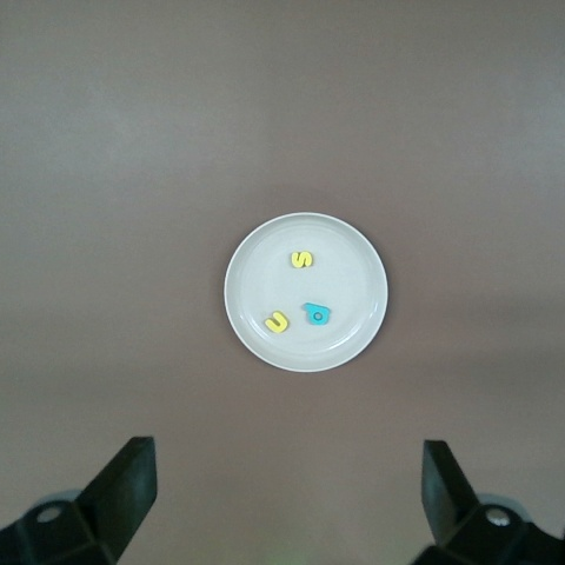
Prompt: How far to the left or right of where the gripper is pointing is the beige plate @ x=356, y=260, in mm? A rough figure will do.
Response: Right: 55 mm.

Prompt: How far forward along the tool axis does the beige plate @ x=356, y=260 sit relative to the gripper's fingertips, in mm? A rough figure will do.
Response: 401 mm.

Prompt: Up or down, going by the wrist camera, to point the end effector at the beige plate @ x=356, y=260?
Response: Up.

